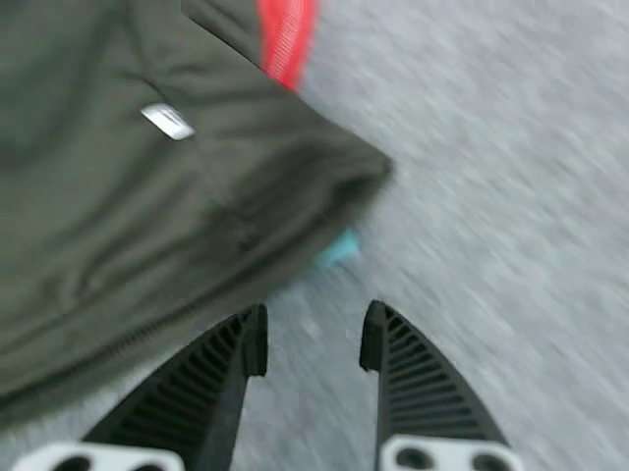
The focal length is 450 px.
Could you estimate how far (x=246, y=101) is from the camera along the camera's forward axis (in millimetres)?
245

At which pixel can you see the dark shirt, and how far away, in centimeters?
(147, 196), 22.9 centimeters

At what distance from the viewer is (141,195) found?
23.0 centimetres

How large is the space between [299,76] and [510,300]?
17.1 cm

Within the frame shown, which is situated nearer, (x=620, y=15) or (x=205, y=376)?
(x=205, y=376)

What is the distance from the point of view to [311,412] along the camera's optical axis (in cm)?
19.2

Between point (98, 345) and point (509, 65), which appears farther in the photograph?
point (509, 65)

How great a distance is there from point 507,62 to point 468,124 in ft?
0.168

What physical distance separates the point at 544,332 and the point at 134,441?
175 millimetres

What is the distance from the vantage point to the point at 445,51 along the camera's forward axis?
10.63 inches

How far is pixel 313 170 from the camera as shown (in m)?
0.229

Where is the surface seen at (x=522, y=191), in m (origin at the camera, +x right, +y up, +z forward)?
(0.107, 0.019, 0.225)

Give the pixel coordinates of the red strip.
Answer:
(285,29)

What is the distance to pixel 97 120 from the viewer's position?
25.0cm

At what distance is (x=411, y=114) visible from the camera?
0.829 feet

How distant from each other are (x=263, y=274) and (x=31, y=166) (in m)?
0.143

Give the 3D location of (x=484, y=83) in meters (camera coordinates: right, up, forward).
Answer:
(0.100, 0.084, 0.257)

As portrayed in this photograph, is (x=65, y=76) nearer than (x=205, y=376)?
No

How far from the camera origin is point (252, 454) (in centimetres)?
18.6
